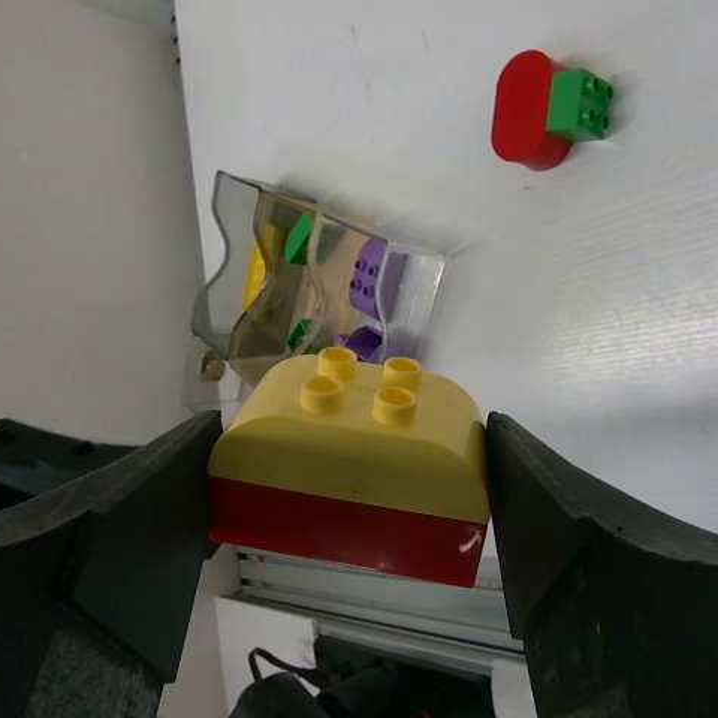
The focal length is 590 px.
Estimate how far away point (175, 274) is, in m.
0.73
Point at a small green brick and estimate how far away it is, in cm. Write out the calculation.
Location: (579, 100)
Endpoints: (575, 141), (584, 70)
Size in pixels = √((584 - 575)² + (141 - 70)²) = 72 px
Actual size ≈ 3.7 cm
Depth = focal length · actual size / size in pixels = 590 · 3.7 / 72 = 30.3 cm
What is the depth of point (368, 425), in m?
0.12
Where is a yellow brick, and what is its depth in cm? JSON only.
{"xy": [337, 427], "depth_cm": 11.8}
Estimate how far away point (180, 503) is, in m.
0.12
